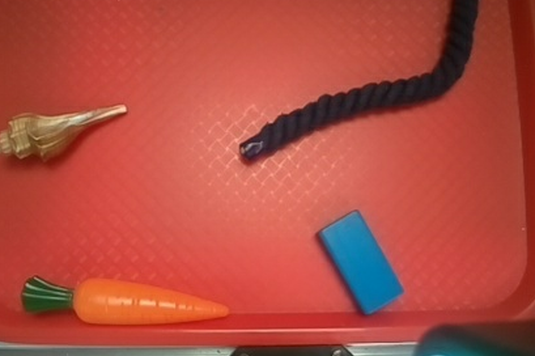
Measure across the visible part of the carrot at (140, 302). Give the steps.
Actual span ≈ 12.2 cm
Edge pixels: (22, 298), (222, 306)
Span in pixels = √((222 - 22)² + (306 - 298)²) = 200 px
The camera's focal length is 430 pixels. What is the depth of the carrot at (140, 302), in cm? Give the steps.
Distance from the camera = focal length × actual span / span in pixels = 430 × 12.2 / 200 = 26.2 cm
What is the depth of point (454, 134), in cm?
29.1
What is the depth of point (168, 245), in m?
0.284
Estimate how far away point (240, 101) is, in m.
0.289
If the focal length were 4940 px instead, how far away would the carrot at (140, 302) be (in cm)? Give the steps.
Distance from the camera = focal length × actual span / span in pixels = 4940 × 12.2 / 200 = 301.3 cm
